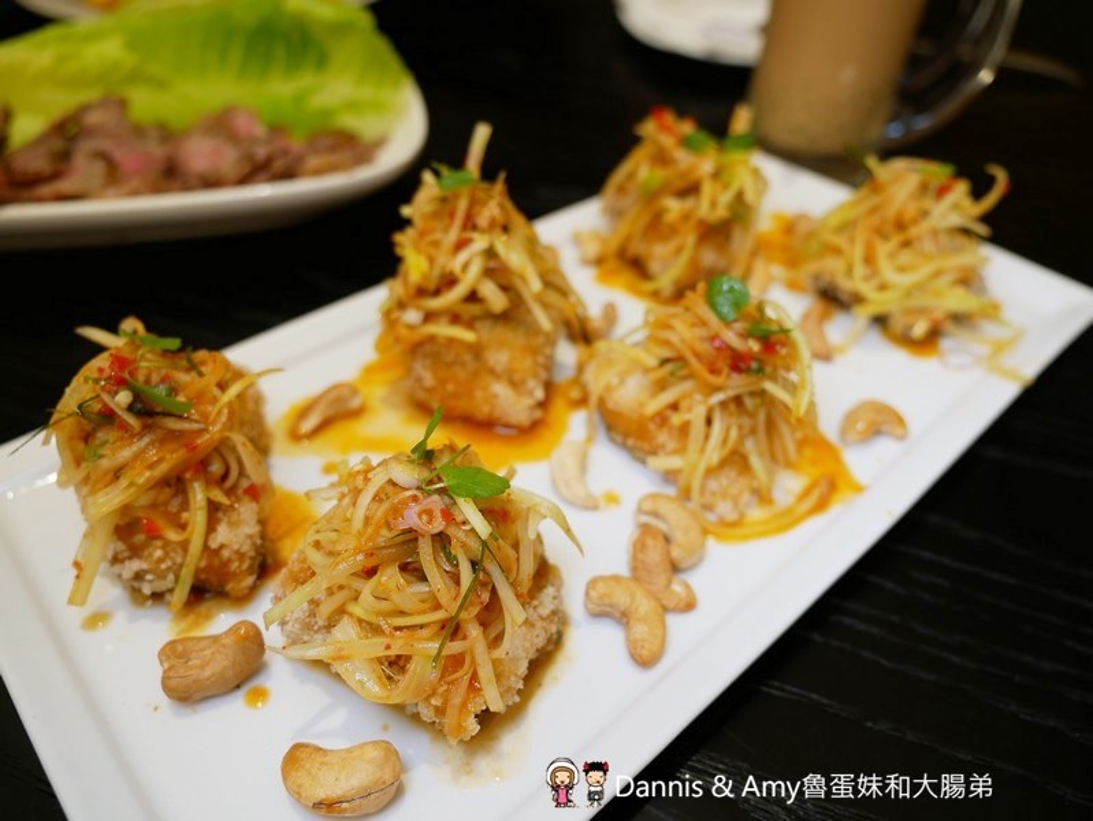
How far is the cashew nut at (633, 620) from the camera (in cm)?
21.6
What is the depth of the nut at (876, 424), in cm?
27.6
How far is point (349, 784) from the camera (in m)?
0.17
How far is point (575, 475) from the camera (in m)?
0.25
